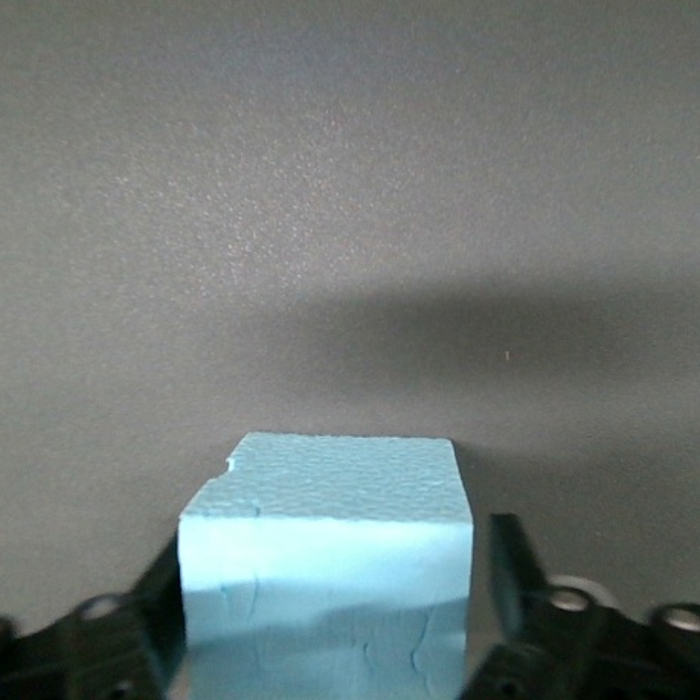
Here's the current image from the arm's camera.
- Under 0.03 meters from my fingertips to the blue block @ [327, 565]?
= No
